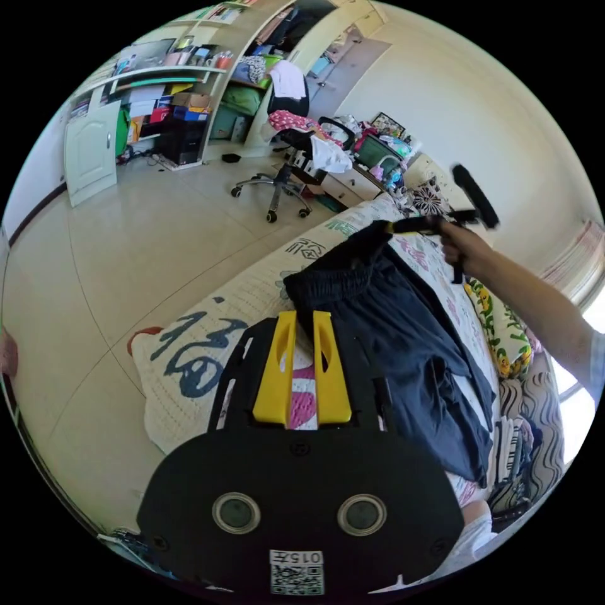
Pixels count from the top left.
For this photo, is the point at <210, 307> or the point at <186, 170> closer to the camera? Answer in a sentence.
The nearer one is the point at <210, 307>.
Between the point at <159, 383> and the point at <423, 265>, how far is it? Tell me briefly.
Around 36.3 inches, point to point.
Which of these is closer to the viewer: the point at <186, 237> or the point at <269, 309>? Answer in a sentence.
The point at <269, 309> is closer to the camera.
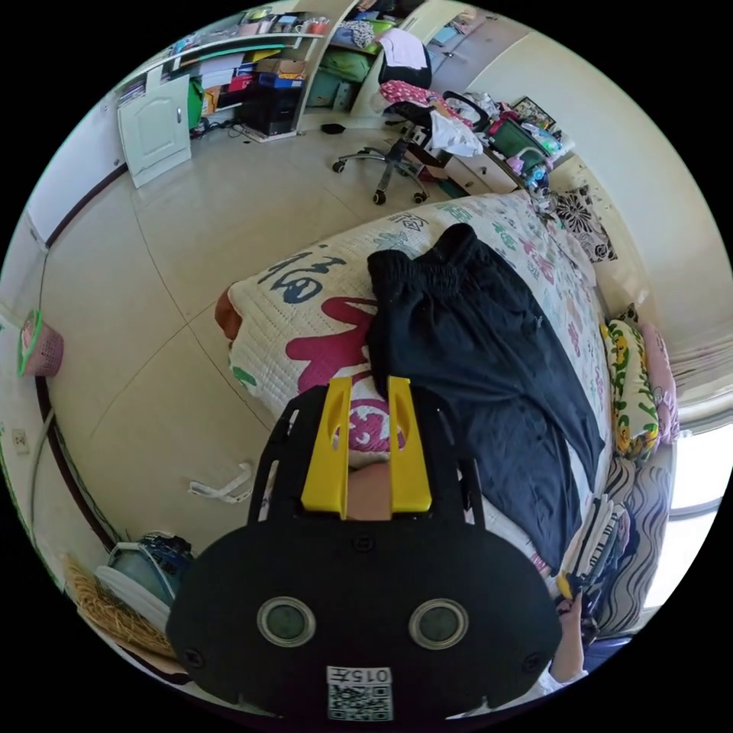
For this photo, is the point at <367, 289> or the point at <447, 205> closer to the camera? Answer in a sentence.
The nearer one is the point at <367, 289>.
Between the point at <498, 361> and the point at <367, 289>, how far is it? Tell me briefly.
Around 9.5 inches, point to point.
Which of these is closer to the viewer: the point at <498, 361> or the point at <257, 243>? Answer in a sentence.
The point at <498, 361> is closer to the camera.
